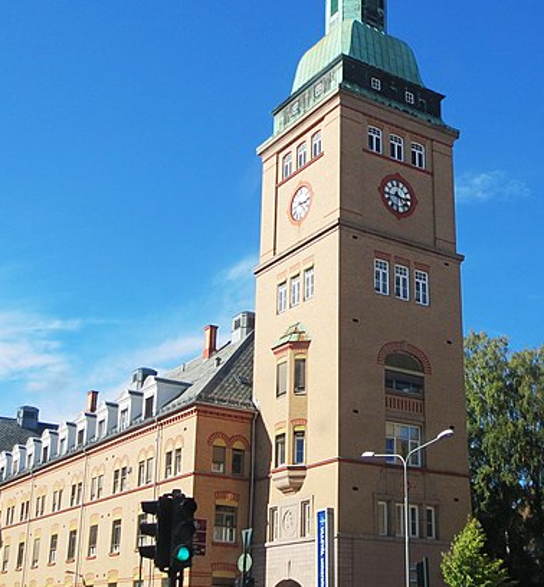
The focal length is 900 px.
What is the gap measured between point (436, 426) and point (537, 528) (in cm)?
1333

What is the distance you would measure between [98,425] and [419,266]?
77.4 feet

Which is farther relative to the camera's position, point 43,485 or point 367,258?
point 43,485

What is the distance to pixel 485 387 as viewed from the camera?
180ft

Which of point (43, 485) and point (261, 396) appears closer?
point (261, 396)

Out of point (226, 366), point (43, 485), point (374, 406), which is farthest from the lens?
point (43, 485)

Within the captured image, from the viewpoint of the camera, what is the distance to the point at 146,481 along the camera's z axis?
47.4 metres

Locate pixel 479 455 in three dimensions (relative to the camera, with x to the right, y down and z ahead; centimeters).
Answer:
(1234, 965, 5431)

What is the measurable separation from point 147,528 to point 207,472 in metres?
30.4

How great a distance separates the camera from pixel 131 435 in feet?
164

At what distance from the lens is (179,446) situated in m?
44.9

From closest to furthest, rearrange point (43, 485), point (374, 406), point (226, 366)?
point (374, 406), point (226, 366), point (43, 485)

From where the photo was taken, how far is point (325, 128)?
46.1 metres

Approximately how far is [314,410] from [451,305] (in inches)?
380

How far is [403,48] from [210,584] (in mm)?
30018

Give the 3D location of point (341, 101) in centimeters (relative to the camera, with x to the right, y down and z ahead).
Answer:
(342, -950, 4528)

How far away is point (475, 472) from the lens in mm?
53403

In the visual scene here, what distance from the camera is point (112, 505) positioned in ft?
165

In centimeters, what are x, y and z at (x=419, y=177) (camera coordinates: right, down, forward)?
(761, -599, 4759)

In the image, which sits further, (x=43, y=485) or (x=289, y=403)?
(x=43, y=485)

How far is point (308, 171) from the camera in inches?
1850

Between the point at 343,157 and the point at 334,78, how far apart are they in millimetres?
4623

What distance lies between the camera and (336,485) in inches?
1527
